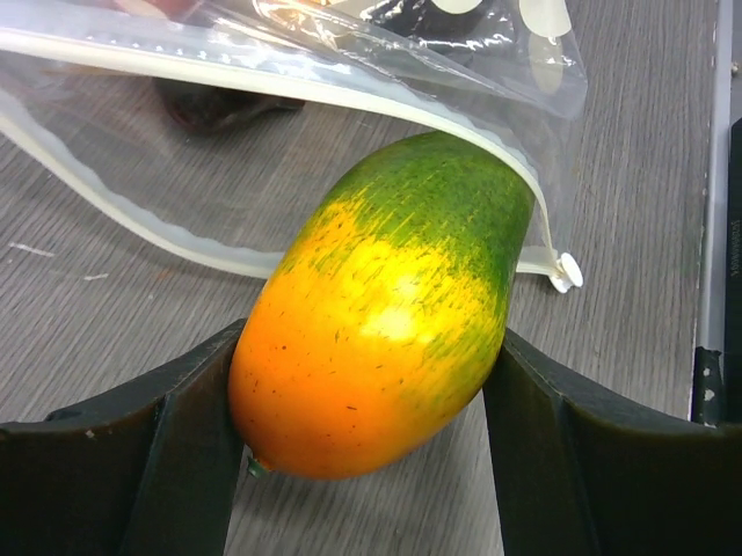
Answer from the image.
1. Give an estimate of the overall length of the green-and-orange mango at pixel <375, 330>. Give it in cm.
That's around 10.7 cm.
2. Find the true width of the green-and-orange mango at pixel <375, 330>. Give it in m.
Looks like 0.058 m.
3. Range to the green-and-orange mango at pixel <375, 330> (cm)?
The camera is 9.7 cm from the green-and-orange mango at pixel <375, 330>.
